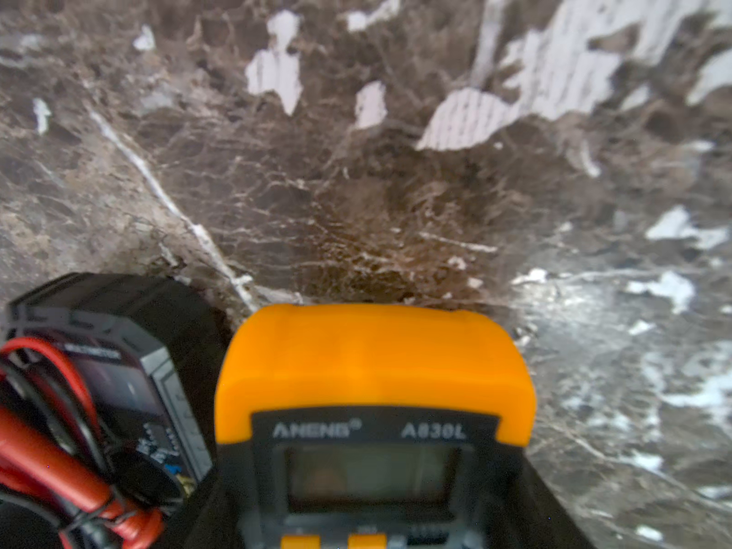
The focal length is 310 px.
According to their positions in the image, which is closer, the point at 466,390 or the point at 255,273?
the point at 466,390

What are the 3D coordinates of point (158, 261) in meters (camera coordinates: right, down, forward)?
(-0.074, -0.004, 0.109)

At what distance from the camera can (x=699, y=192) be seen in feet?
0.218

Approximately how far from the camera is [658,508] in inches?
4.19

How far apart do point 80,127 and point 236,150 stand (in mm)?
52

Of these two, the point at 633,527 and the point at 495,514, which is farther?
the point at 633,527

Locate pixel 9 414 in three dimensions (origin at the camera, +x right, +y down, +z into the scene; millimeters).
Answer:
(-101, 37, 87)

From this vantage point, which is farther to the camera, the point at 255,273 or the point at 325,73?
the point at 255,273

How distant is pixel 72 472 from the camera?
0.308ft

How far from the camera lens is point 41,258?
12.2cm

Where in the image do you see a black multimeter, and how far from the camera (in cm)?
(127, 360), 8.8 cm

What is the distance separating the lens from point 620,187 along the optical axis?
0.227 ft

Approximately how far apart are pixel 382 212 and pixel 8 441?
0.395 feet

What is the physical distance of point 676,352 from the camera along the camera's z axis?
82mm

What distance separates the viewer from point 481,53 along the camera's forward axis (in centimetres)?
6.5

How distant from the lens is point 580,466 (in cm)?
10.6

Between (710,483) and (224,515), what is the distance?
0.474 feet

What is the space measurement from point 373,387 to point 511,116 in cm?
6.3
